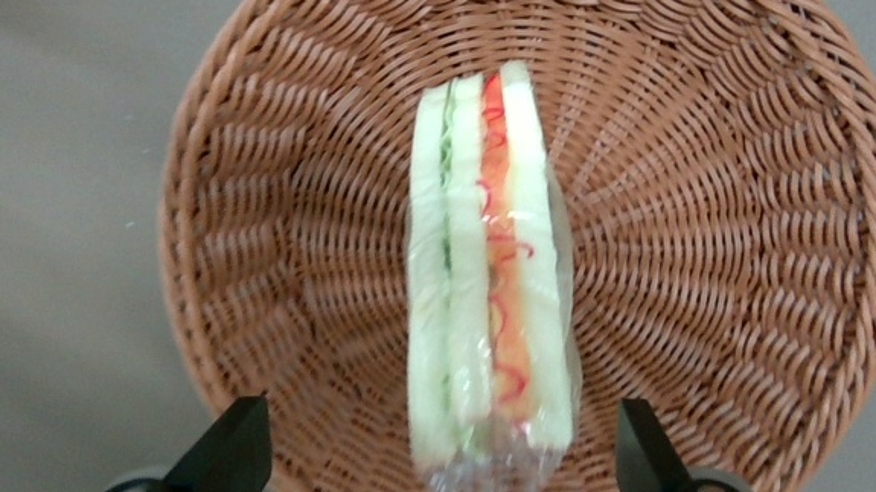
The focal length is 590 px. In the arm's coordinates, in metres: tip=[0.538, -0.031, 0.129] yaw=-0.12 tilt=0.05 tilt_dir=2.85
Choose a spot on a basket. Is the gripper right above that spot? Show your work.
Basket: at (716, 136)
Going straight down, the gripper lands at: (449, 398)
Offset right in the image ≈ 0.107 m
Offset up in the image ≈ 0.071 m
Image right, in the arm's axes = (cos(yaw), sin(yaw)) = (cos(-0.12), sin(-0.12)) = (0.993, -0.120)
Image up, in the arm's axes = (-sin(yaw), cos(yaw)) = (0.120, 0.993)
Move = offset right * image right + offset up * image up = 0.107 * (0.993, -0.120) + 0.071 * (0.120, 0.993) = (0.115, 0.058) m
Target = tip + move = (0.538, -0.031) + (0.115, 0.058) = (0.653, 0.027) m
Distance to move = sqrt(0.115^2 + 0.058^2) = 0.129 m
Lined up (within 0.02 m)? 0.129 >= 0.02, so no
